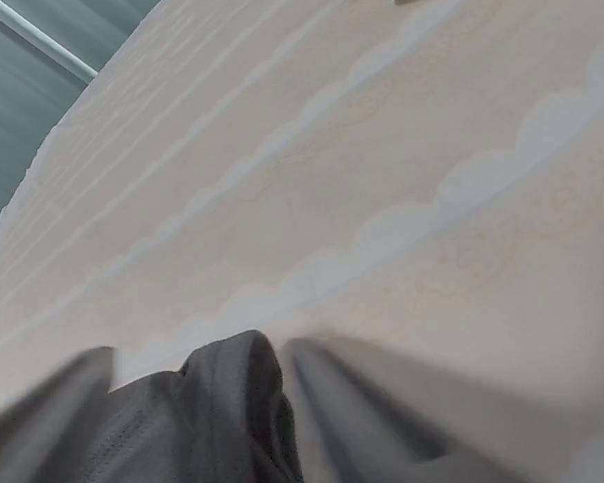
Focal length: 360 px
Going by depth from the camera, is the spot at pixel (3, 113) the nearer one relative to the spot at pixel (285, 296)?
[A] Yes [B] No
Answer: B
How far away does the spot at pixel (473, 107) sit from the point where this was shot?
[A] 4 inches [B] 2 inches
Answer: A
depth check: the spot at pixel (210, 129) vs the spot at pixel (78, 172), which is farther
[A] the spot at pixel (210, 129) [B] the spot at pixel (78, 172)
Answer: B
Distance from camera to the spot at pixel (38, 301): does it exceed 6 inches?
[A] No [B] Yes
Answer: B
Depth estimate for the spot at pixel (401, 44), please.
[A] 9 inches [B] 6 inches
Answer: B
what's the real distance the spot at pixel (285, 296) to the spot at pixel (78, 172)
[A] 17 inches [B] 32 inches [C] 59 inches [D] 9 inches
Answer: A
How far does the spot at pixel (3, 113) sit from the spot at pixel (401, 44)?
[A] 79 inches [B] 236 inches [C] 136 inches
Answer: A
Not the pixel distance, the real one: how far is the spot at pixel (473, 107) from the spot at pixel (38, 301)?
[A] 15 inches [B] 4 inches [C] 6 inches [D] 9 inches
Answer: A
